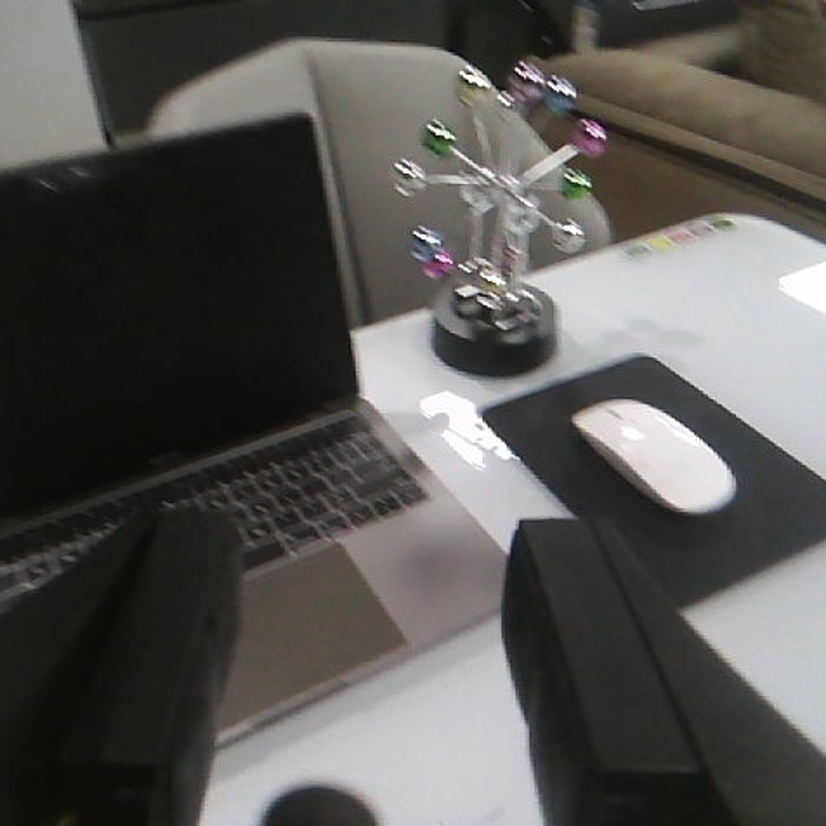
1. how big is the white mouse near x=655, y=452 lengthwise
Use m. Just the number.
0.112
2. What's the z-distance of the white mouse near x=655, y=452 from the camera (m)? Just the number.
0.559
